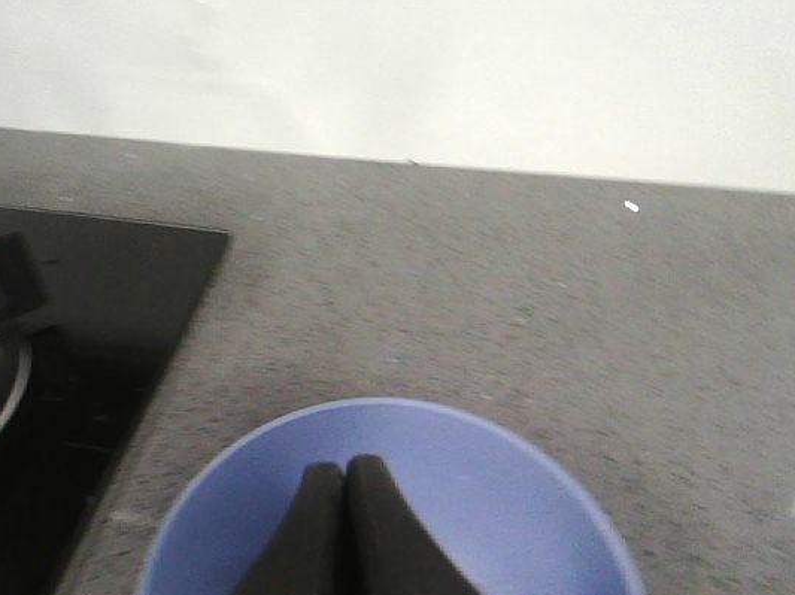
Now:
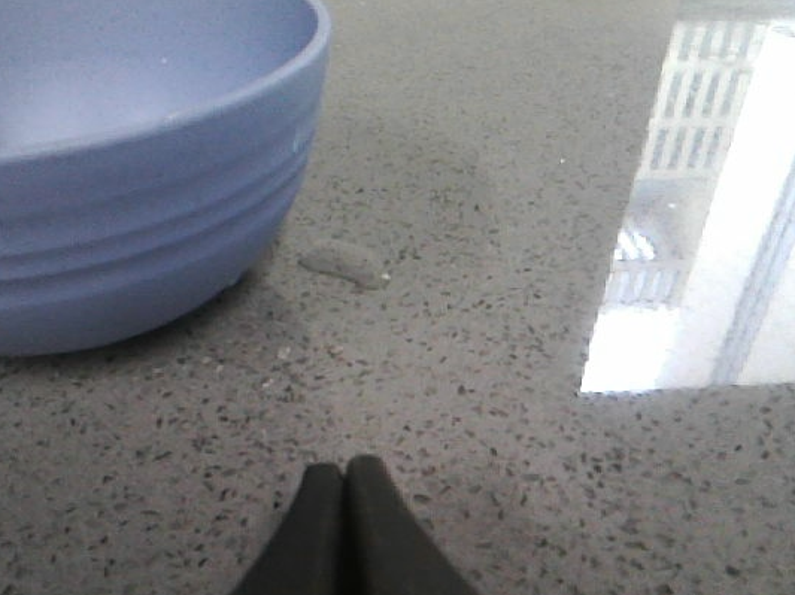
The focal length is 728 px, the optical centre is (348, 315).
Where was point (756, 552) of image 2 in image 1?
out of view
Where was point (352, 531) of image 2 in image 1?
on the gripper
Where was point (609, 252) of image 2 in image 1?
out of view
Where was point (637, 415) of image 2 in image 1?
out of view
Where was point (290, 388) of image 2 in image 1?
out of view
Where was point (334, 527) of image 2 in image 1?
on the gripper
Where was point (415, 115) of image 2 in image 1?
[669, 465]
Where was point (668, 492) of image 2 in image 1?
out of view
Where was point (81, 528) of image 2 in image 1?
out of view
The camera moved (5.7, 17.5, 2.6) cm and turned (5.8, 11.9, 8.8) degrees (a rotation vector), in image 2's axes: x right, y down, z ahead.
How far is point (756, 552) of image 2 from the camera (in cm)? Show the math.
Match in image 1: out of view, so can't triangulate
Depth by eye ≈ 14.6 cm
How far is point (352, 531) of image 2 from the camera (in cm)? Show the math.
Match in image 1: it moves with the camera, so can't triangulate
Depth by eye ≈ 9.2 cm
